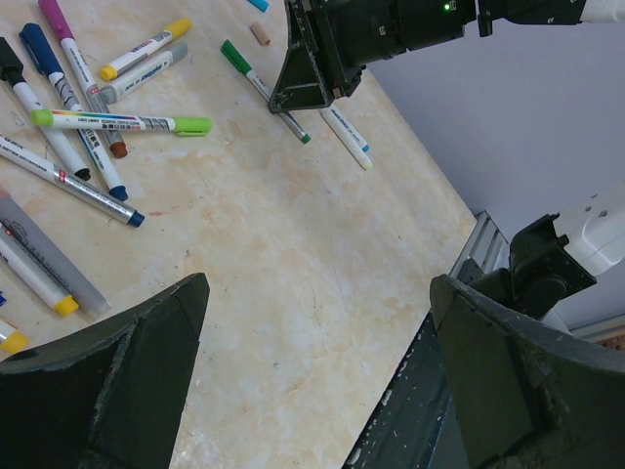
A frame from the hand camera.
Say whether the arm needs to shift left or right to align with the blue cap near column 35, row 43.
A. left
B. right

A. left

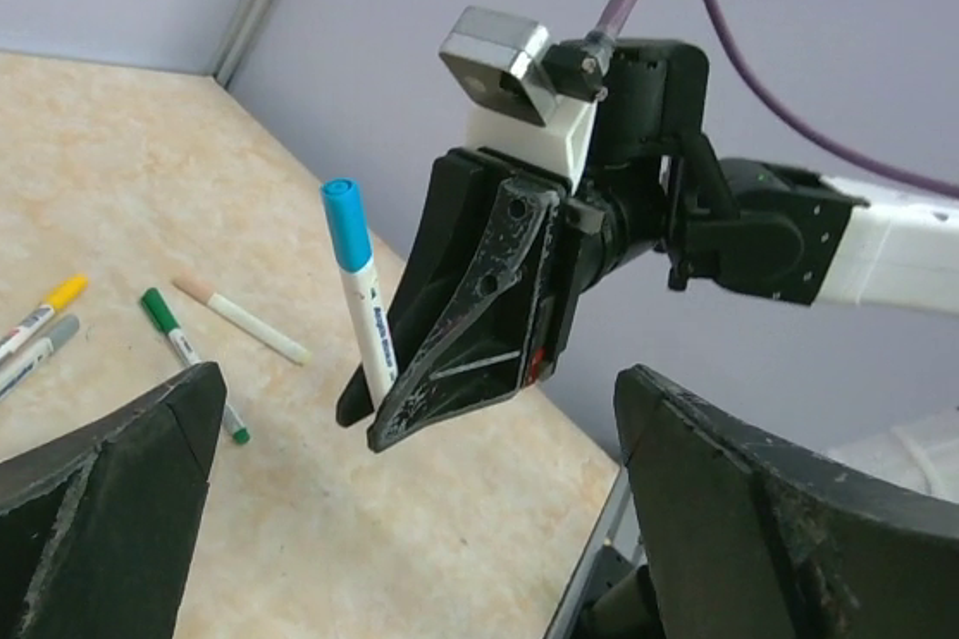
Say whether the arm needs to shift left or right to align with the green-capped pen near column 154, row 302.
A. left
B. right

A. left

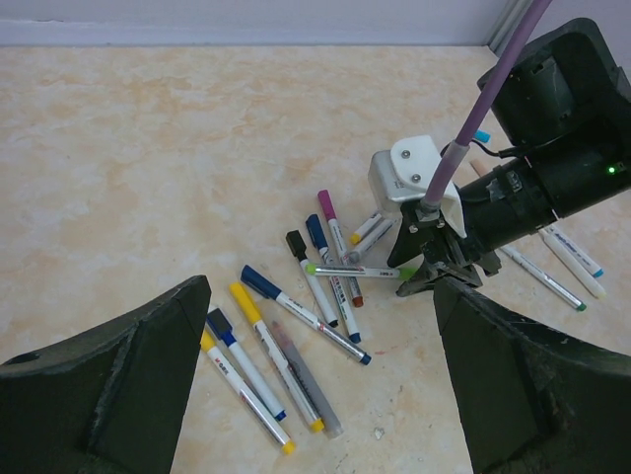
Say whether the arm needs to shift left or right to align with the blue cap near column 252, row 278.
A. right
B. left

B. left

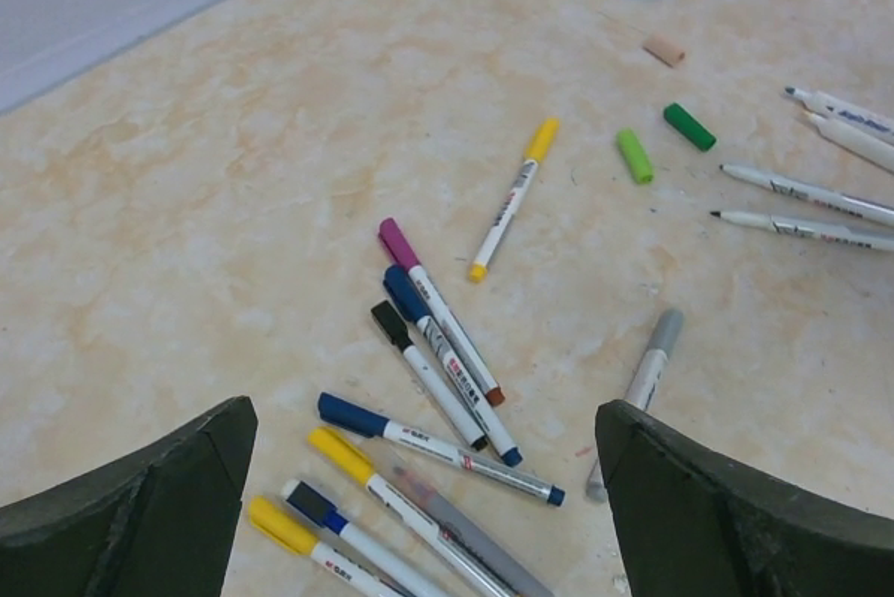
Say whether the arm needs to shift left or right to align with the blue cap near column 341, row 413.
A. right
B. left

B. left

